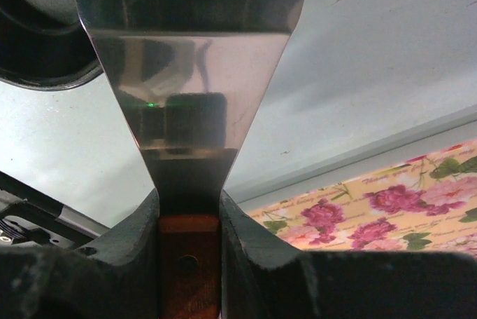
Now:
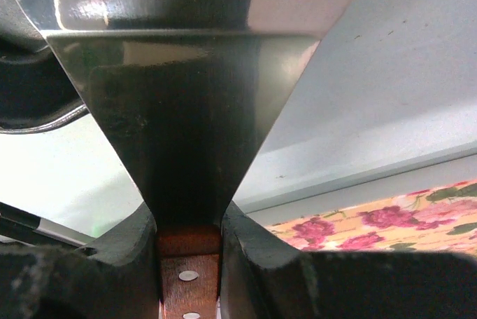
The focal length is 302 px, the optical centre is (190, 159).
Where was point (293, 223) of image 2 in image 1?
[302, 207]
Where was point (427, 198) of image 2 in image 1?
[431, 174]
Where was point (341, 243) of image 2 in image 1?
[352, 233]
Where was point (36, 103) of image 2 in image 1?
[68, 64]
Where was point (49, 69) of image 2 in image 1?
[78, 38]
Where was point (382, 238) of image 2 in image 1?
[394, 227]
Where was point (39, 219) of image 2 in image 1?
[61, 206]
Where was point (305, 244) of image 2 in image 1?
[316, 234]
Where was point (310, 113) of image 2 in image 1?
[305, 80]
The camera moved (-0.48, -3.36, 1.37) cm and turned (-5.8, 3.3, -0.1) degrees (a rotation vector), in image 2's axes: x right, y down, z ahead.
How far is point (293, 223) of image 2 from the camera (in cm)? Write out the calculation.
Same point in image 1: (302, 207)
Lens distortion: small
Without the rotation = (302, 207) rotated by (5.8, -3.3, 0.1) degrees = (281, 176)
Parallax in y = 176 - 223 = -47 px
Pixels from centre = 176 - 159 = 17 px
Depth = (focal length * move down - pixels from centre * move ahead) / parallax = (302 * (-3.36) - 17 * 1.37) / (-47) = (-1014.72 - 23.29) / (-47) = -1038.01 / (-47) = 22.1 cm
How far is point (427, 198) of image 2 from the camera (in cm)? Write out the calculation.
Same point in image 1: (431, 174)
Lens distortion: small
Without the rotation = (431, 174) rotated by (5.8, -3.3, 0.1) degrees = (404, 144)
Parallax in y = 144 - 198 = -54 px
Pixels from centre = 144 - 159 = -15 px
Depth = (focal length * move down - pixels from centre * move ahead) / parallax = (302 * (-3.36) - (-15) * 1.37) / (-54) = (-1014.72 - (-20.55)) / (-54) = -994.17 / (-54) = 18.4 cm
